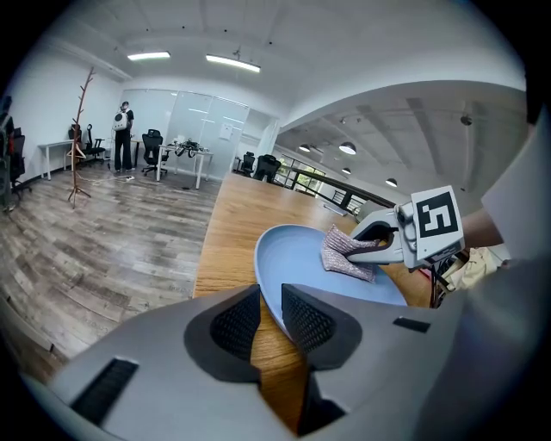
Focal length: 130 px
The distance between the lens and the point at (217, 244) is 0.6 ft.
The distance between the lens and the point at (231, 165) is 12.3 ft.
The distance between the lens and the point at (363, 164) is 17.7 ft.
The distance between the lens and the point at (351, 132) is 12.9 ft.
